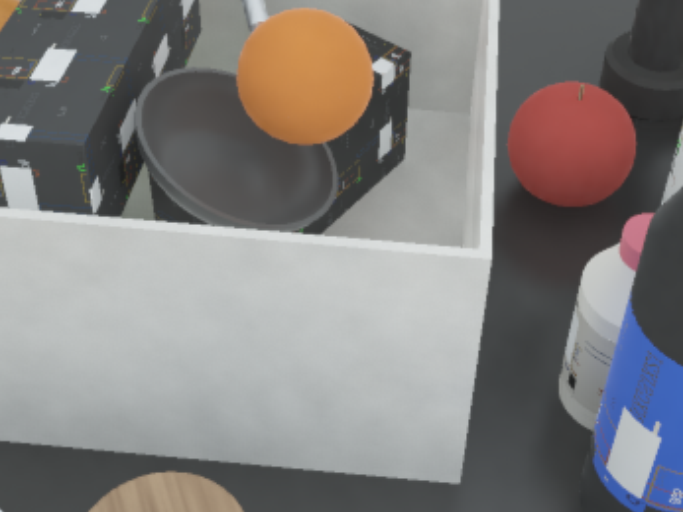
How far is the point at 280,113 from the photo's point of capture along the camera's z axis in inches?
22.63

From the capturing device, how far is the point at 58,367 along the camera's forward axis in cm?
57.5

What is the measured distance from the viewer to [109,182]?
22.69 inches

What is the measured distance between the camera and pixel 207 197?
598 mm

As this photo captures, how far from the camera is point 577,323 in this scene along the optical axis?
60.0 cm

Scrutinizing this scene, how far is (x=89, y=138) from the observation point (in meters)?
0.539

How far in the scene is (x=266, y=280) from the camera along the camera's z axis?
1.680ft

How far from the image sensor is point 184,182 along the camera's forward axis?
0.597 m

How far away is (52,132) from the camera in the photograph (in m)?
0.538
